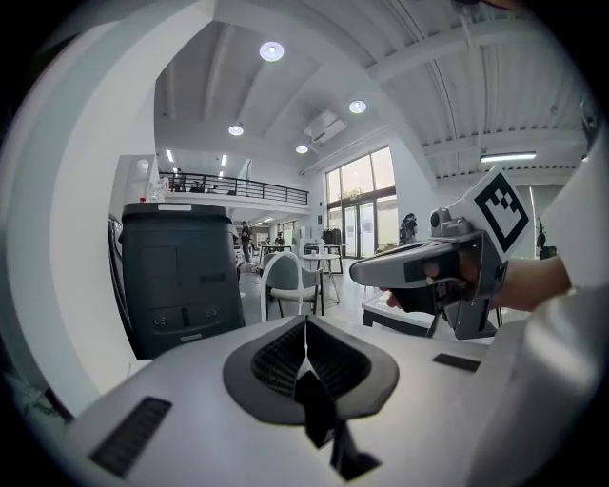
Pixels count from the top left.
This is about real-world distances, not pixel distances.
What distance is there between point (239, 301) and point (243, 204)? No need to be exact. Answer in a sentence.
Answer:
That's roughly 5.5 meters.
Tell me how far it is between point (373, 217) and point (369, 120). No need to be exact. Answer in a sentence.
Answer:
They're about 3.3 meters apart.
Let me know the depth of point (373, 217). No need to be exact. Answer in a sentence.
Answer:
The camera is 4.8 meters from point (373, 217).
